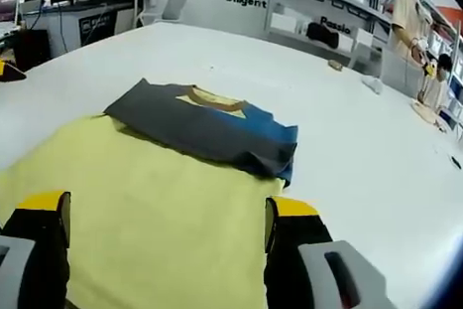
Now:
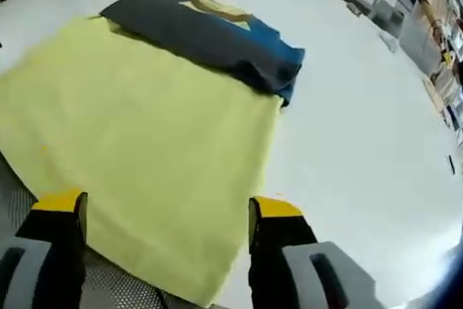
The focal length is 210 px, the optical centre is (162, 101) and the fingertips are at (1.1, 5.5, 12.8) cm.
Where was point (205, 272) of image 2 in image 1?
out of view
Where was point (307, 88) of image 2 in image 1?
[306, 158]
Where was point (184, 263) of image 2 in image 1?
out of view
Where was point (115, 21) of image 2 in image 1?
[119, 120]
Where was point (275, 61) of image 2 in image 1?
[272, 145]
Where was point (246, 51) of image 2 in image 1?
[244, 141]
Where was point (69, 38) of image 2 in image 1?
[76, 136]
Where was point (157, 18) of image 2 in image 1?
[158, 116]
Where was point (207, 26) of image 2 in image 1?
[206, 120]
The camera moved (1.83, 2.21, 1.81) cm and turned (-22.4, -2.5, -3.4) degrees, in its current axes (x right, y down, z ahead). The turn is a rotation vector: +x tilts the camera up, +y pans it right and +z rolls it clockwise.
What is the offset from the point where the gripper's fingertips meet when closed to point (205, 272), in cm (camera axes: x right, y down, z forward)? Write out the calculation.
Match in image 1: out of view, so can't triangulate
Estimated depth ≈ 12.9 cm
Right of the camera ≈ 3.6 cm
Down from the camera ≈ 14.3 cm
From the fingertips = (right, down, depth) − fingertips = (3.6, 14.3, 12.9) − (1.1, 5.5, 12.8) = (2.5, 8.8, 0.1) cm
Between the fingers? no
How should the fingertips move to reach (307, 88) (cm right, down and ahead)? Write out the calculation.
Match in image 1: (306, 158)
Lens distortion: too large to triangulate
Estimated depth ≈ 26.0 cm
Right of the camera ≈ 21.9 cm
Down from the camera ≈ -1.9 cm
From the fingertips = (right, down, depth) − fingertips = (21.9, -1.9, 26.0) − (1.1, 5.5, 12.8) = (20.8, -7.4, 13.2) cm
Between the fingers? no
